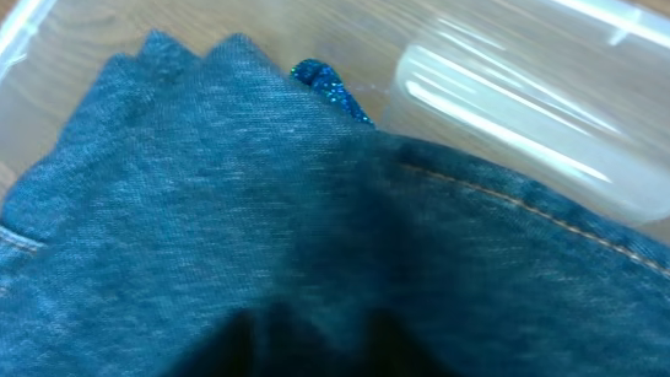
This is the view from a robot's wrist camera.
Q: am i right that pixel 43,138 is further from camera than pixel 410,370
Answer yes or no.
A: yes
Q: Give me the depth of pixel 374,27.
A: 23.6 centimetres
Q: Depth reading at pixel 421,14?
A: 23.5 centimetres
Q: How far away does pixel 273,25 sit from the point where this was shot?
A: 24.2 centimetres
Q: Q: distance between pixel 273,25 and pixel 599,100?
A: 18.8 centimetres
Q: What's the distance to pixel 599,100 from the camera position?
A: 21.9 centimetres
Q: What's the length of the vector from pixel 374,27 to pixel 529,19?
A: 8.6 centimetres
